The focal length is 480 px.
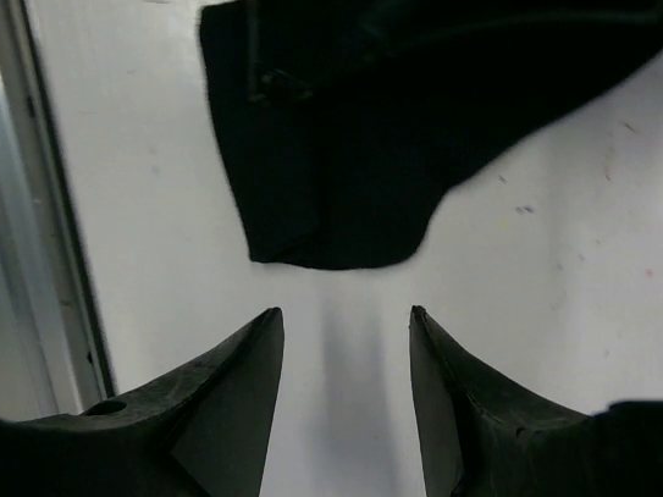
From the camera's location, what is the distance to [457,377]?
0.09 m

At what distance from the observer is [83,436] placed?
0.153 ft

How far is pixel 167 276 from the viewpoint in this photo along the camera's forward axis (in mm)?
202

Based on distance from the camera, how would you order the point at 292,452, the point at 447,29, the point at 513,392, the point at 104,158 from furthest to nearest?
1. the point at 292,452
2. the point at 104,158
3. the point at 447,29
4. the point at 513,392

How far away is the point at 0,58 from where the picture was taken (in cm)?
18.6

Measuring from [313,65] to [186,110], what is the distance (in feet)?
0.20

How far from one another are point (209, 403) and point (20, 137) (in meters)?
0.16

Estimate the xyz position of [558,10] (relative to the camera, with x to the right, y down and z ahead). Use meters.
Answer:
(0.057, -0.060, 0.118)

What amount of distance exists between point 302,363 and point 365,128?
0.10 meters

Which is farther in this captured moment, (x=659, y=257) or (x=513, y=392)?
(x=659, y=257)

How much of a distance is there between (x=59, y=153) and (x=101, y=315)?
0.07 metres

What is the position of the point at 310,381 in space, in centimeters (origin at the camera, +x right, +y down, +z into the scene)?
(-0.9, 5.9, 21.1)

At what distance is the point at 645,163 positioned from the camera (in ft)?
0.61

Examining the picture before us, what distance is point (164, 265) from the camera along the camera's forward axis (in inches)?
7.94

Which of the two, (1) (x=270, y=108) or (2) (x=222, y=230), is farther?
(2) (x=222, y=230)

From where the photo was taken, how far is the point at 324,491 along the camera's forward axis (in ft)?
0.73

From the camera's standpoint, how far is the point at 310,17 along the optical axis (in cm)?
14.0

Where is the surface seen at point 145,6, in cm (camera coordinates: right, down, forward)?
(-6.8, -8.9, 18.1)

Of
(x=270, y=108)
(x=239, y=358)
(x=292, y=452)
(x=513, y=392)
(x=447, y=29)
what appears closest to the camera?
(x=513, y=392)

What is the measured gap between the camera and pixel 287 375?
21.0 cm

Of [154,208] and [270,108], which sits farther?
[154,208]

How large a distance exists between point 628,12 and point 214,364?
0.13 m
